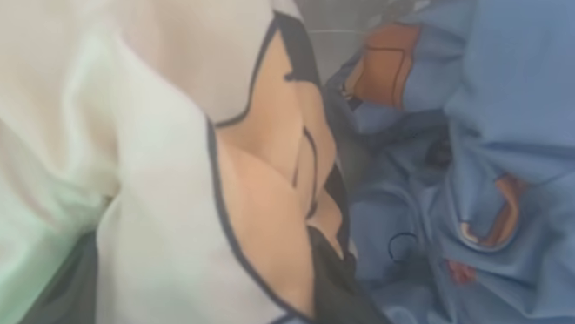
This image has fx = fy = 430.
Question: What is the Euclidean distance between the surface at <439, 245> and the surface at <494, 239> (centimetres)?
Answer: 1.6 cm

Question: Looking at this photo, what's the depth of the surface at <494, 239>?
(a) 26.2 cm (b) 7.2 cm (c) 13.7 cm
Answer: c

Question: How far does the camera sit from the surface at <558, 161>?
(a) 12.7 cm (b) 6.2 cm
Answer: a

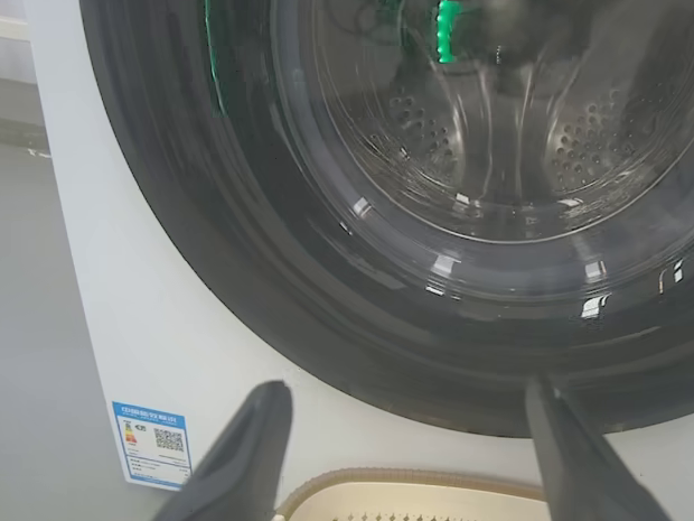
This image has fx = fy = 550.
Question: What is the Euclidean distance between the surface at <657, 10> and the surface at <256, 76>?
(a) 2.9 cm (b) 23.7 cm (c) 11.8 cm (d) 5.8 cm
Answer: b

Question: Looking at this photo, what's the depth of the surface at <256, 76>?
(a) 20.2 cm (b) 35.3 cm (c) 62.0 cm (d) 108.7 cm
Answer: b

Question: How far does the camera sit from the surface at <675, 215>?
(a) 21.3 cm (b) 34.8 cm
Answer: b

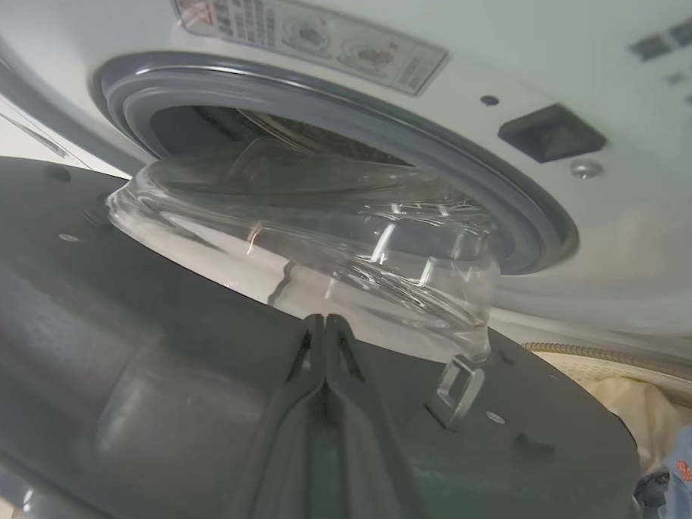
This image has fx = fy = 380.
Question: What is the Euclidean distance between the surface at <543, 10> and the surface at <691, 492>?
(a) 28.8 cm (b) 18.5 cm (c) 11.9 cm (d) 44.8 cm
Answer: d

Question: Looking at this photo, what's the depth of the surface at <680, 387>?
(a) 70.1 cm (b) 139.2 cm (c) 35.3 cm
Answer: c

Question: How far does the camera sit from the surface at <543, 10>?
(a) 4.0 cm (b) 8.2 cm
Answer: b

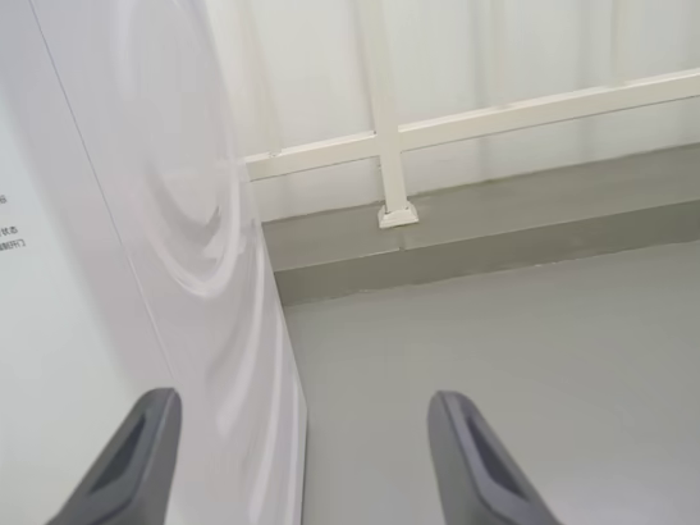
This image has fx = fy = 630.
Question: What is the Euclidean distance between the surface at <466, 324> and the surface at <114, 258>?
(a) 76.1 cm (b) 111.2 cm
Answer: a

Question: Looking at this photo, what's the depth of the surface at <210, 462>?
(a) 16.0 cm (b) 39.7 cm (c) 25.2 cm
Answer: b

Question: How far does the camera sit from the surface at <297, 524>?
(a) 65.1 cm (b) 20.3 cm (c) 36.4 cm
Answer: a

